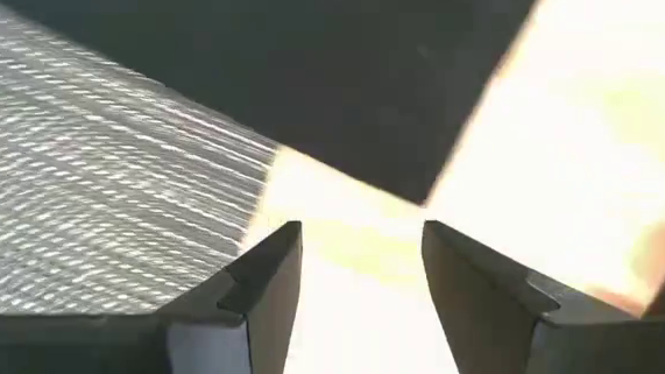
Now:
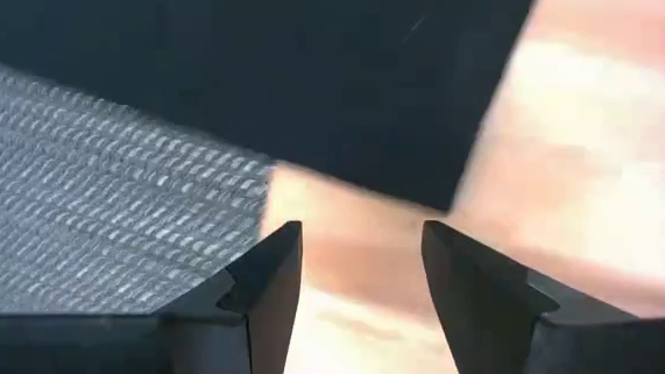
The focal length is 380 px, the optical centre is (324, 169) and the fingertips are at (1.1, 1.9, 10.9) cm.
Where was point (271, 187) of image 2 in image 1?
[273, 169]
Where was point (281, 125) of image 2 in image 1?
[291, 115]
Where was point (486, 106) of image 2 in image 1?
[468, 114]
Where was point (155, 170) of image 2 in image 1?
[160, 138]
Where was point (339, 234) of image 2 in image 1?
[333, 213]
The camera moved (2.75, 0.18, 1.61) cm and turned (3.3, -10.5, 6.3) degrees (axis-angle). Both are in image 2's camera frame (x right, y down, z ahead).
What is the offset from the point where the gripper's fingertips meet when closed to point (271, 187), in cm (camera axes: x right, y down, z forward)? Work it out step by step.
Match in image 1: (273, 169)
Lens distortion: small
Without the rotation = (273, 169) rotated by (-3.3, 10.5, -6.3) degrees = (344, 193)
Parallax in x = 344 - 271 = 73 px
Pixels from centre = 344 - 324 = 20 px
Depth = (focal length * move right - pixels from centre * move ahead) / parallax = (380 * 2.75 - 20 * 1.61) / 73 = (1045 - 32.2) / 73 = 1012.8 / 73 = 13.9 cm
Right of the camera = (x - centre x) * depth / focal length = (271 - 324) * 13.9 / 380 = -1.9 cm
Down from the camera = (y - centre y) * depth / focal length = (187 - 169) * 13.9 / 380 = 0.7 cm
From the fingertips = (right, down, depth) - fingertips = (-1.9, 0.7, 13.9) - (1.1, 1.9, 10.9) = (-3.0, -1.2, 3.0) cm
If I closed now, would that point be between the fingertips? no
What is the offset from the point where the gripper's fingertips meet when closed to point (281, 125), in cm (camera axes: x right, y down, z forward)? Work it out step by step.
Match in image 1: (291, 115)
Lens distortion: small
Without the rotation = (291, 115) rotated by (-3.3, 10.5, -6.3) degrees = (356, 137)
Parallax in x = 356 - 281 = 75 px
Pixels from centre = 356 - 324 = 32 px
Depth = (focal length * move right - pixels from centre * move ahead) / parallax = (380 * 2.75 - 32 * 1.61) / 75 = (1045 - 51.52) / 75 = 993.48 / 75 = 13.2 cm
Right of the camera = (x - centre x) * depth / focal length = (281 - 324) * 13.2 / 380 = -1.5 cm
Down from the camera = (y - centre y) * depth / focal length = (125 - 169) * 13.2 / 380 = -1.5 cm
From the fingertips = (right, down, depth) - fingertips = (-1.5, -1.5, 13.2) - (1.1, 1.9, 10.9) = (-2.6, -3.4, 2.3) cm
If I closed now, would that point be between the fingertips? no
